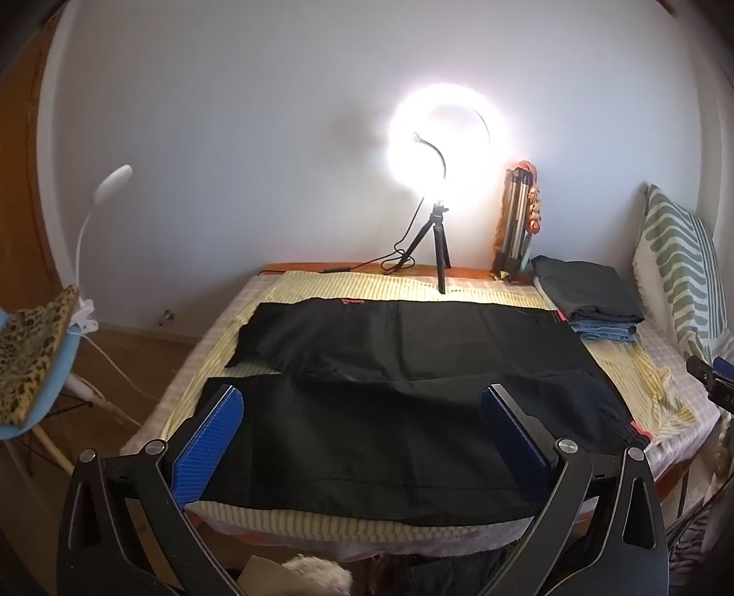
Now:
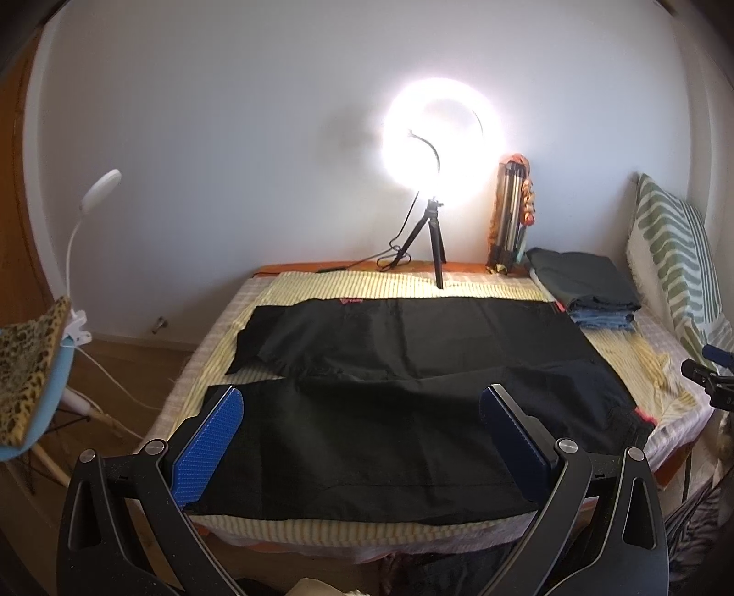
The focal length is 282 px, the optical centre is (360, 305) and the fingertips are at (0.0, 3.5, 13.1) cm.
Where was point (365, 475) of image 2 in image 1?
[351, 471]
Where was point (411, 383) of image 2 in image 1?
[404, 385]
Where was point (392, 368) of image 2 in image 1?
[387, 369]
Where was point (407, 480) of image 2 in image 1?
[391, 479]
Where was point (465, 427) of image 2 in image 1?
[455, 431]
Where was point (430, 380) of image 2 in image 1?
[424, 383]
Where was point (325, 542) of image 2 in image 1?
[308, 534]
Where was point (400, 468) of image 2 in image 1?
[386, 467]
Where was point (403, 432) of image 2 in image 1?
[392, 432]
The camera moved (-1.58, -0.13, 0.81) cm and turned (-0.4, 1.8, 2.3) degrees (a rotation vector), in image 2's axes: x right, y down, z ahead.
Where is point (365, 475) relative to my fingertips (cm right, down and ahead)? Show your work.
In image 1: (351, 471)
Lens distortion: too large to triangulate
Estimated depth ≈ 25.2 cm
Right of the camera ≈ 0.5 cm
Down from the camera ≈ 17.4 cm
From the fingertips = (right, down, depth) - fingertips = (0.5, 17.4, 25.2) - (0.0, 3.5, 13.1) = (0.5, 13.9, 12.1) cm
Would closing now pinch that exact spot? no
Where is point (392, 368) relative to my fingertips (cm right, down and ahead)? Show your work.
In image 1: (387, 369)
Lens distortion: too large to triangulate
Estimated depth ≈ 38.8 cm
Right of the camera ≈ 4.6 cm
Down from the camera ≈ 8.8 cm
From the fingertips = (right, down, depth) - fingertips = (4.6, 8.8, 38.8) - (0.0, 3.5, 13.1) = (4.6, 5.3, 25.7) cm
Would closing now pinch that exact spot? no
